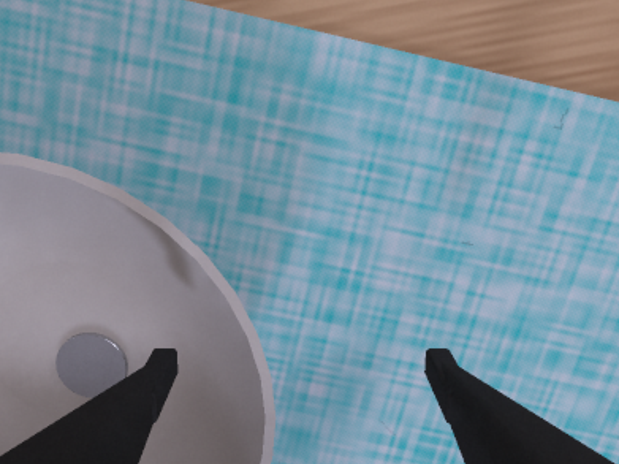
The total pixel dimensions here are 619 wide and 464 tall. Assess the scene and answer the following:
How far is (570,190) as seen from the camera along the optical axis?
16.5 centimetres

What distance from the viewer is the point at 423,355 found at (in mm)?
183

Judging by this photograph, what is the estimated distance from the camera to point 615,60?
154mm

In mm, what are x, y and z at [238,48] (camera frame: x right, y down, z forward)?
(-23, -59, 150)

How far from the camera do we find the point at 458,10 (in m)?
0.149

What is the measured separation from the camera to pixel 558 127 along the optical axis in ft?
0.521

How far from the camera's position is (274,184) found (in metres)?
0.163

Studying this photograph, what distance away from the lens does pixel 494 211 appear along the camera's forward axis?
16.7 cm

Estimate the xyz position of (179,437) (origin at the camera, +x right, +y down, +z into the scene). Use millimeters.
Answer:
(-47, 74, 179)

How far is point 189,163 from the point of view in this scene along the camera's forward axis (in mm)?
161

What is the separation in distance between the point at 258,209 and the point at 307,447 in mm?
97

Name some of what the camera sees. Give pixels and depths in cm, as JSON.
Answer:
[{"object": "coin", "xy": [91, 363], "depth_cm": 17.6}]
